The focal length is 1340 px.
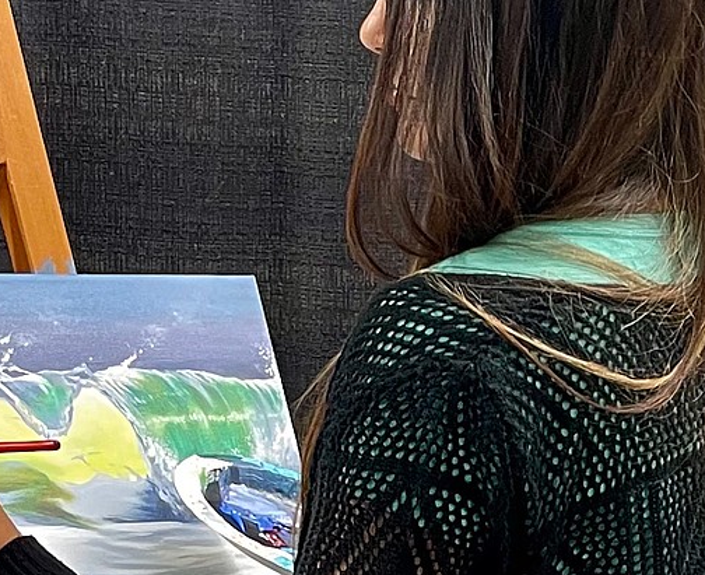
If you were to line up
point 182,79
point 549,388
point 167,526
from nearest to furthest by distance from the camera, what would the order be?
point 549,388 < point 167,526 < point 182,79

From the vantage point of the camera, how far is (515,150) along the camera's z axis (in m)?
0.74

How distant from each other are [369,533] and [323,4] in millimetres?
1089

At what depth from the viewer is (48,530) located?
1.05 m

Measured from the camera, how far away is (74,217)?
5.12 feet

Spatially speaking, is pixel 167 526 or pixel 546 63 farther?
pixel 167 526

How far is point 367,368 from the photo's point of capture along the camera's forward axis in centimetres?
67

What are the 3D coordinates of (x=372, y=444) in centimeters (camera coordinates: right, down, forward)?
(1, 8, 66)

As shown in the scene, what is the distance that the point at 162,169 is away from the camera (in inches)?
62.6

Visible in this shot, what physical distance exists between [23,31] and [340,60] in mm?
377

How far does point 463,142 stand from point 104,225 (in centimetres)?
91

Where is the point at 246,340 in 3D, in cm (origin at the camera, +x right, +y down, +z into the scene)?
(-10, 5, 124)

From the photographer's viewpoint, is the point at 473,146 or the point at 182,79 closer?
the point at 473,146

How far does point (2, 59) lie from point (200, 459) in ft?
1.26

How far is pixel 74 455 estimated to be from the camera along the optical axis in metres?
1.08

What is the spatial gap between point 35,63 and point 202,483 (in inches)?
24.5

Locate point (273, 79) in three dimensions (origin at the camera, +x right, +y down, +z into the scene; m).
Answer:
(-0.10, -0.25, 1.62)

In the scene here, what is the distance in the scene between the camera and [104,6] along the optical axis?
156 centimetres

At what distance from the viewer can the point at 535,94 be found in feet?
2.43

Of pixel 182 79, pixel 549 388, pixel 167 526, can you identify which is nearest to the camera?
pixel 549 388

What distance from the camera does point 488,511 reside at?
660 millimetres

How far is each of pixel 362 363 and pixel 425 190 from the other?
0.15 meters

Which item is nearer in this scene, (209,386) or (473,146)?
(473,146)
